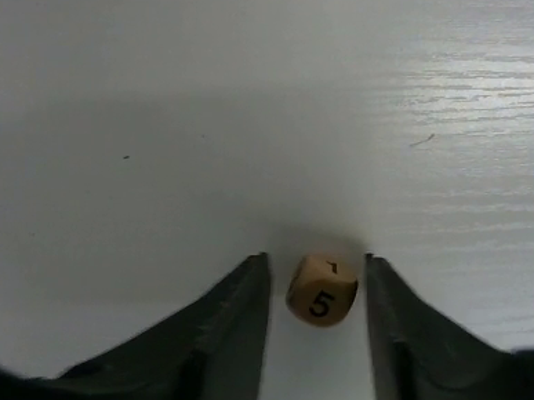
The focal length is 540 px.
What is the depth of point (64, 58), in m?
0.137
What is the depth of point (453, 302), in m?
0.158
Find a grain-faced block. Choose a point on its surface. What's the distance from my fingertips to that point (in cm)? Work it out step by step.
Where the fingertips would meet: at (314, 268), depth ≈ 14.9 cm
Grain-faced block: at (323, 288), depth ≈ 14.3 cm
Forward = object depth - fingertip depth = 14.3 - 14.9 = -0.6 cm
Right of the fingertips ≈ 0.3 cm
Down from the fingertips ≈ 0.5 cm
Total distance = √(forward² + right² + down²) = √((-0.6)² + 0.3² + 0.5²) = 0.8 cm
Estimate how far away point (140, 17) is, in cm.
13.5
